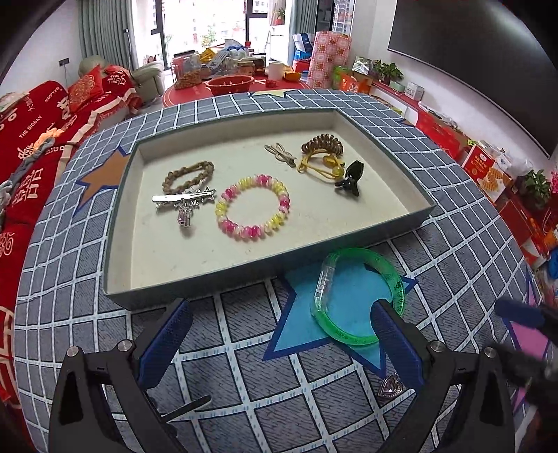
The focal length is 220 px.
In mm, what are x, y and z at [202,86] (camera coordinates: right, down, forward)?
(-391, -750, 818)

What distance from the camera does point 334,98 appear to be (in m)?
0.406

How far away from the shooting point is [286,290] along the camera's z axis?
0.154 meters

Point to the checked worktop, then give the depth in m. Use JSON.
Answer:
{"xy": [244, 390], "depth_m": 0.112}

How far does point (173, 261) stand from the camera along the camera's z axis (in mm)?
159

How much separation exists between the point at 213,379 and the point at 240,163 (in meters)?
0.213

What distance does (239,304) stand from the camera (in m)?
0.147

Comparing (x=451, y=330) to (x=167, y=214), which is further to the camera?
(x=167, y=214)

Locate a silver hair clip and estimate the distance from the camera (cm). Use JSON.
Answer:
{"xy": [183, 199], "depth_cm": 18.5}

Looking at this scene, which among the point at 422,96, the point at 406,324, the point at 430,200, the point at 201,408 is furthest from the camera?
the point at 422,96

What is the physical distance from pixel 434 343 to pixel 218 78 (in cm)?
97.5

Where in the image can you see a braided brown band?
(188,176)

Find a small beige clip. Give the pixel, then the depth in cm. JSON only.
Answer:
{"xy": [281, 153], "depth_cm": 24.1}

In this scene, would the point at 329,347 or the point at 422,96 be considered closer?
the point at 329,347

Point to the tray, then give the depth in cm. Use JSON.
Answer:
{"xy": [115, 223], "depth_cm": 14.4}

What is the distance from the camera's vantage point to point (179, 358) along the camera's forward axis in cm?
11.9

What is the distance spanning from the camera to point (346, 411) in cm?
10.4

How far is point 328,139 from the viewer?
25.2 cm

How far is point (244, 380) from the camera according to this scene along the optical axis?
11.6 centimetres

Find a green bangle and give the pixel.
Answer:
(359, 296)

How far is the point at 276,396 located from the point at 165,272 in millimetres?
123

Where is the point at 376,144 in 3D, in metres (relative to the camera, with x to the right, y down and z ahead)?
(0.117, -0.116, 0.229)

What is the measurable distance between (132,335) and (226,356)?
0.077 meters
